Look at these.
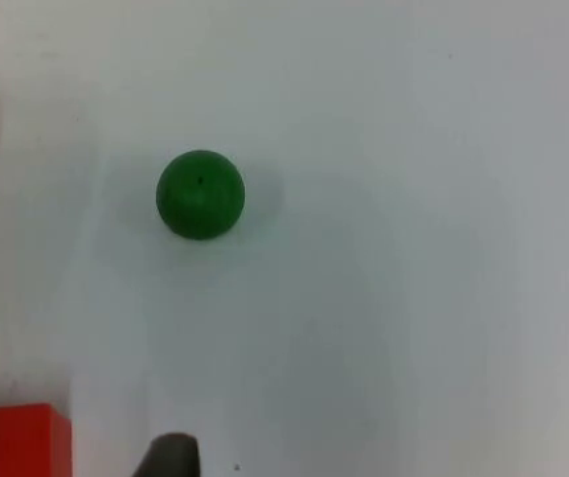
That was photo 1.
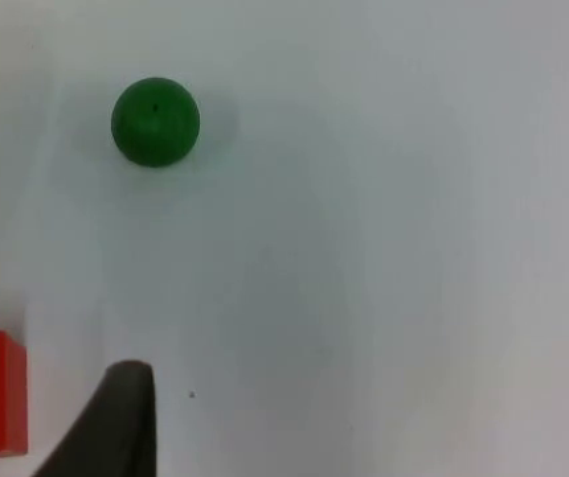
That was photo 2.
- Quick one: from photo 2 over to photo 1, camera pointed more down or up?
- up
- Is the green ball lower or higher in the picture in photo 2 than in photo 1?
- higher
